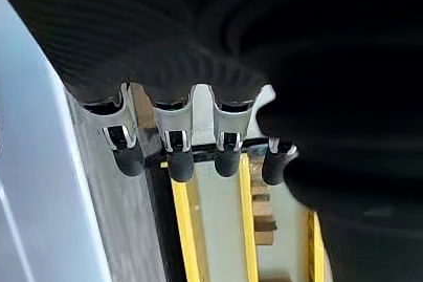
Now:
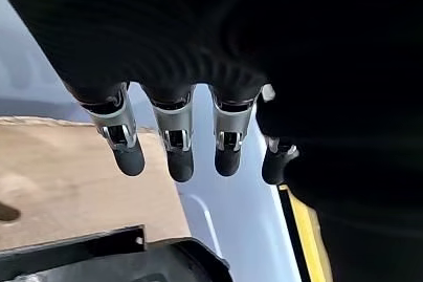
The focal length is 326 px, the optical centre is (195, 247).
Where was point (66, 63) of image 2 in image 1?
on the gripper
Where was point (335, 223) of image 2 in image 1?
on the gripper
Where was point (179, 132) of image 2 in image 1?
on the gripper
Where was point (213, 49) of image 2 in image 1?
on the gripper
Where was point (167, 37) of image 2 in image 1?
on the gripper
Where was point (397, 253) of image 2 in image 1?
on the gripper
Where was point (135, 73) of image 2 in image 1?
on the gripper
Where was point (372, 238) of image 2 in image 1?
on the gripper
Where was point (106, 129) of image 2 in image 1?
on the gripper
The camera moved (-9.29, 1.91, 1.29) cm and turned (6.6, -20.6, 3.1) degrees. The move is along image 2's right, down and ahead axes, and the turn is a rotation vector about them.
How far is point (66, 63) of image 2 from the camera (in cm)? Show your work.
Match in image 1: it moves with the camera, so can't triangulate
Estimated depth ≈ 8.0 cm
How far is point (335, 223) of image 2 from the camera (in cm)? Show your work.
Match in image 1: it moves with the camera, so can't triangulate
Estimated depth ≈ 6.2 cm
